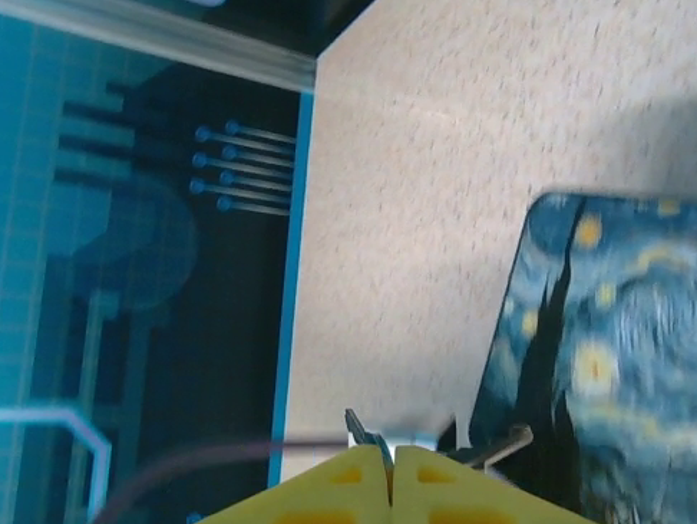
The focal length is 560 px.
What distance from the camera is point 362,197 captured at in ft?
1.968

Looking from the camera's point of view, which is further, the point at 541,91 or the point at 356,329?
the point at 356,329

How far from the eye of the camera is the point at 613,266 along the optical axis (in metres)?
0.210

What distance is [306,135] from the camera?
82.7 cm

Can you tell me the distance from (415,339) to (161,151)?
1.565ft

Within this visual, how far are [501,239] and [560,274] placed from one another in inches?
6.12

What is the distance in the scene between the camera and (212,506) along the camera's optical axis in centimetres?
76.1

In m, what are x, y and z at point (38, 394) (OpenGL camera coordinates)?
(-0.371, -0.158, -0.690)

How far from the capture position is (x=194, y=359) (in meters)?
0.769

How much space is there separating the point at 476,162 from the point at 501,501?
37.6 centimetres

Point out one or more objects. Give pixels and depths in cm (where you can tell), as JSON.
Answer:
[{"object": "key", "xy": [357, 429]}, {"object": "pale metal bar", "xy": [517, 440], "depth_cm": 23.7}]

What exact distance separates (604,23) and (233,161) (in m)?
0.579

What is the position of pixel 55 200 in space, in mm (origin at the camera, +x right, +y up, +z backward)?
(-361, 76, -713)

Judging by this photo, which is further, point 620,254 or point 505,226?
point 505,226

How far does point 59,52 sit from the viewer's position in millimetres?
726

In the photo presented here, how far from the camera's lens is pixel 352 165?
63.4cm

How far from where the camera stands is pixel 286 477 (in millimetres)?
705

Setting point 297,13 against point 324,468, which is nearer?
point 324,468
